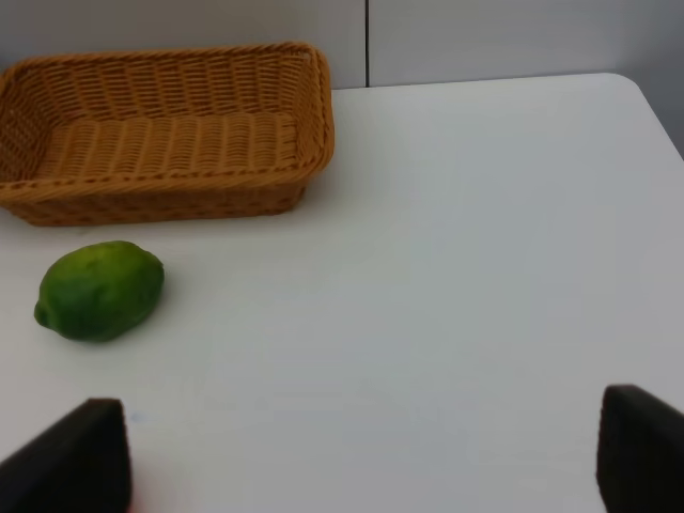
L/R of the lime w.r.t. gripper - left
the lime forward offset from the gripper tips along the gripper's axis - 0.295 m
